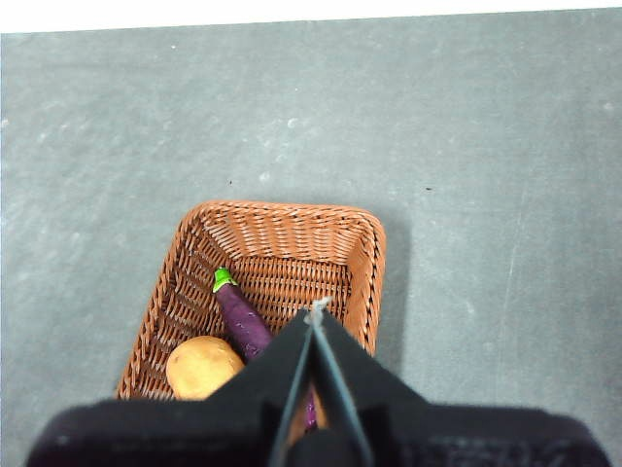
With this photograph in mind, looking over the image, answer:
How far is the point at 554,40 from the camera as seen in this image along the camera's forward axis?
1.747 ft

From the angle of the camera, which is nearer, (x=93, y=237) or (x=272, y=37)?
(x=93, y=237)

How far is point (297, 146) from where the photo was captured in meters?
0.517

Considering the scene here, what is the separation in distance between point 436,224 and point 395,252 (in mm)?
52

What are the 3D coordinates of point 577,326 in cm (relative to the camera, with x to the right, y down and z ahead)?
(22.0, 8.0, 37.4)

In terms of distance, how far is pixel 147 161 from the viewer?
1.773 ft

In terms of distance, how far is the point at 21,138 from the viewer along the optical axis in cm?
59.3

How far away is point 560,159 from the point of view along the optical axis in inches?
17.81

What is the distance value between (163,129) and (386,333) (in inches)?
14.94

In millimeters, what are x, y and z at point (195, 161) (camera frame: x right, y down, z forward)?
(-148, -86, 529)

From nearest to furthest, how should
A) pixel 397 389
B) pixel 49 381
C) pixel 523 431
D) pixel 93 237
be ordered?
pixel 523 431 < pixel 397 389 < pixel 49 381 < pixel 93 237

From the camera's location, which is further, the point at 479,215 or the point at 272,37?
the point at 272,37

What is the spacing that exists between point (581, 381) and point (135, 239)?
1.473ft

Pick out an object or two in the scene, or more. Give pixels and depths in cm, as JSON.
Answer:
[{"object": "basket", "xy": [283, 282], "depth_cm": 42.7}, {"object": "slim eggplant", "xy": [244, 322], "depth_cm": 36.8}]

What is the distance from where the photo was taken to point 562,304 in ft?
1.260

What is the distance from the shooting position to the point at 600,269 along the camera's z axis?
393mm

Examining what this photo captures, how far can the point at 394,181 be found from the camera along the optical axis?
472 mm
